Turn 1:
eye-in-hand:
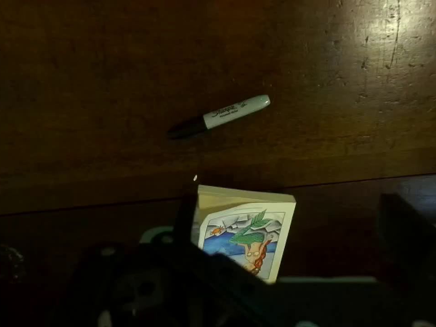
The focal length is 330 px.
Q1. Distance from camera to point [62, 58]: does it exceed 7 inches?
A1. Yes.

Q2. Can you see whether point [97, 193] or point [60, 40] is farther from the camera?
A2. Point [97, 193].

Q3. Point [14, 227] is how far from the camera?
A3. 20.4 inches.

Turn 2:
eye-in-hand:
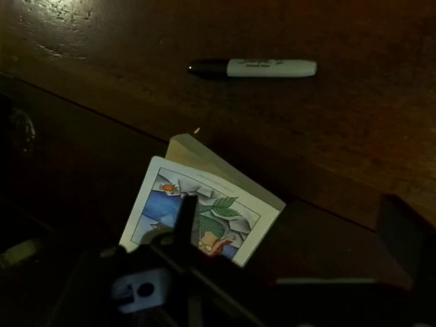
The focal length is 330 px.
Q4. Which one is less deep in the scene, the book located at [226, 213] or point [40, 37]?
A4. The book located at [226, 213].

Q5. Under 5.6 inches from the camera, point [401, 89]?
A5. No.

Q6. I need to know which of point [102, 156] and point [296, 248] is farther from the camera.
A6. Point [102, 156].

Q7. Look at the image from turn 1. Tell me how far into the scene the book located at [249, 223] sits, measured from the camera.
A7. 16.8 inches.

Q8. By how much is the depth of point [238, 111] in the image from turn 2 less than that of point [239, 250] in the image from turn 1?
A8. 2.7 inches.

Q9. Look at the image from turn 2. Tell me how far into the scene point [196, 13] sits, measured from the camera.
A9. 14.8 inches.

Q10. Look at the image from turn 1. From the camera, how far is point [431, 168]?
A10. 18.8 inches.

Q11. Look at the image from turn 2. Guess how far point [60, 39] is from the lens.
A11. 19.1 inches.

